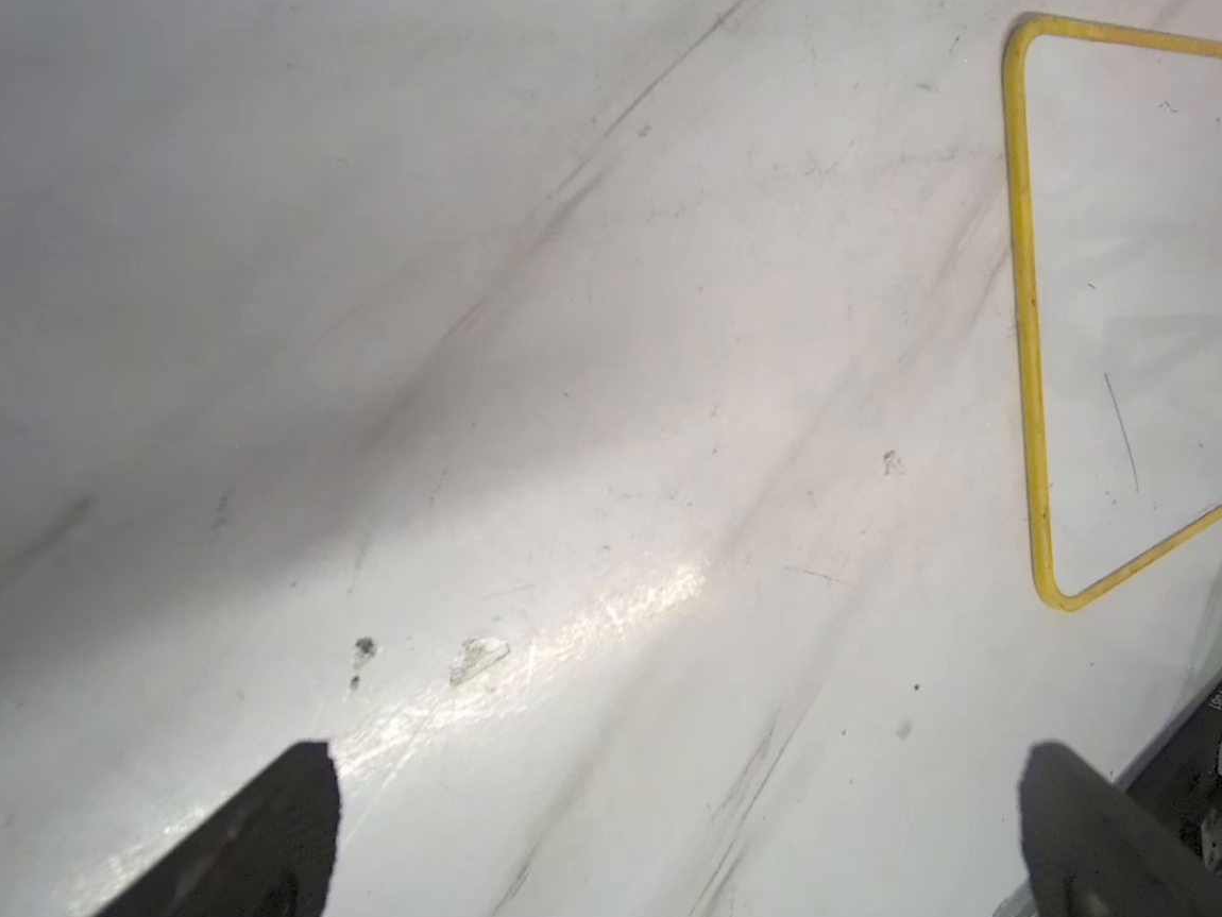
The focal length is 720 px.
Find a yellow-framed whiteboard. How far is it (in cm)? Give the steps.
Pixel: (1176, 290)
Edges: (1162, 34), (1190, 538)
Span in the image = √((1190 − 1162)² + (538 − 34)²) = 505 px
Actual span ≈ 21.7 cm
Distance = focal length × actual span ÷ span in the image = 720 × 21.7 ÷ 505 = 30.9 cm
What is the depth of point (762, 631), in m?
0.201
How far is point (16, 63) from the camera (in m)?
0.112
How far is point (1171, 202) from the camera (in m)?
0.318
